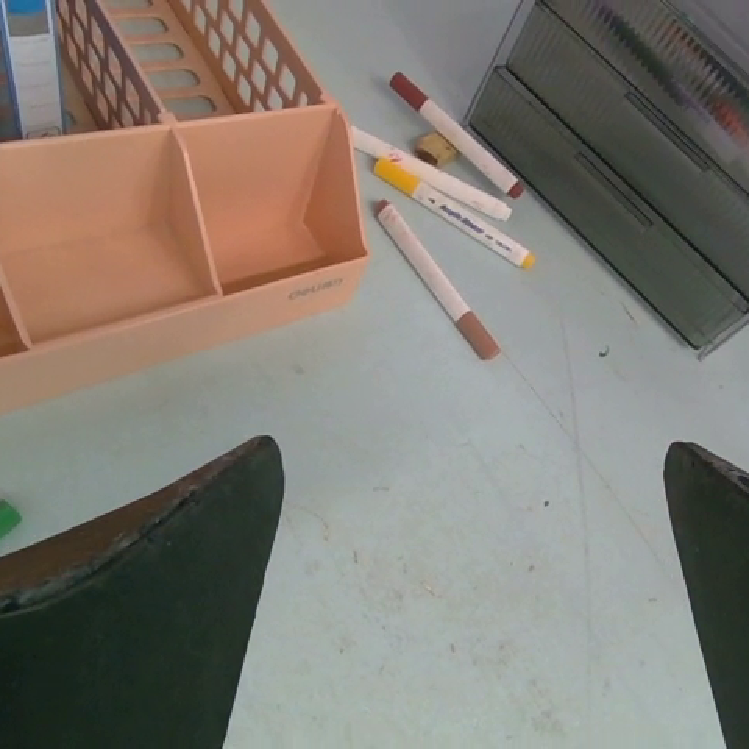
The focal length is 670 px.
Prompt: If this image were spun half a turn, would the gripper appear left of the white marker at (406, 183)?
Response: yes

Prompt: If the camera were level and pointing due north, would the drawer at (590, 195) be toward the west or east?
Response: east

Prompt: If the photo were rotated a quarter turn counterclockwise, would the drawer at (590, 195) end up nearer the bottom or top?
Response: top

